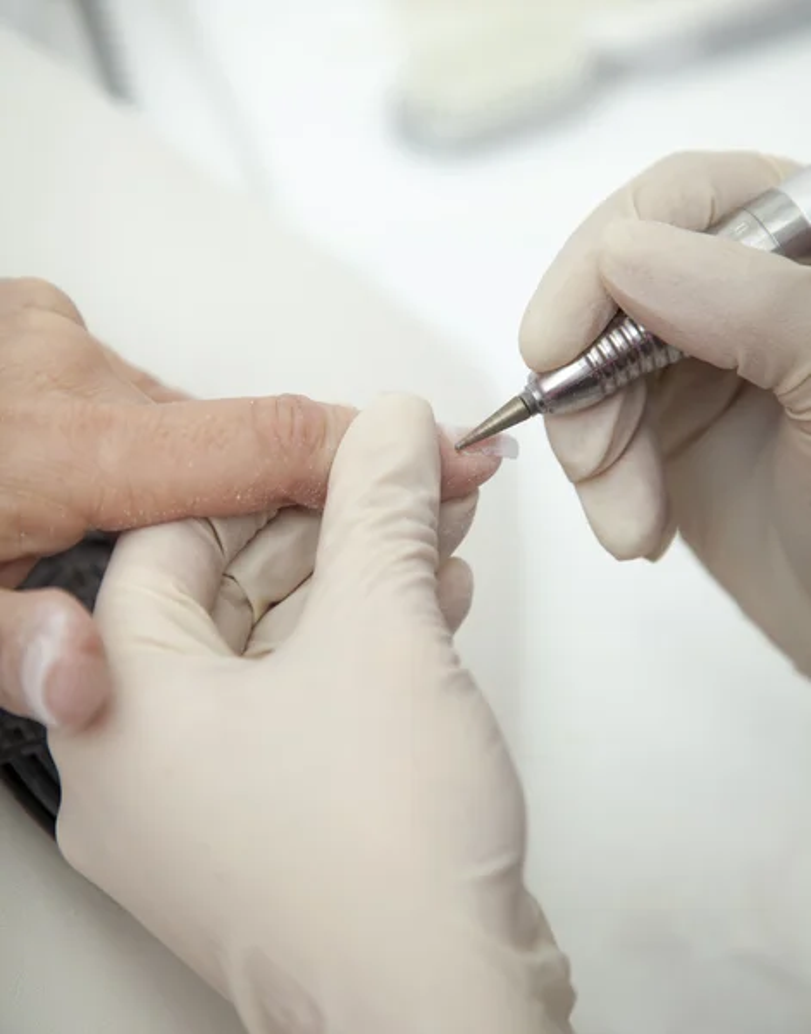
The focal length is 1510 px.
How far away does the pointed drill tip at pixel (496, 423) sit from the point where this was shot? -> ~0.272 metres
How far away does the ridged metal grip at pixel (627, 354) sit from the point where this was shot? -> ~0.278 metres
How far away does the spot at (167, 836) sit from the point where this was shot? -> ~0.229 metres
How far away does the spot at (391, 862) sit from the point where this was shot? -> ~0.220 metres
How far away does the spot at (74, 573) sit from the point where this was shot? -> ~0.269 metres
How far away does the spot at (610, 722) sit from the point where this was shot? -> ~0.359 metres
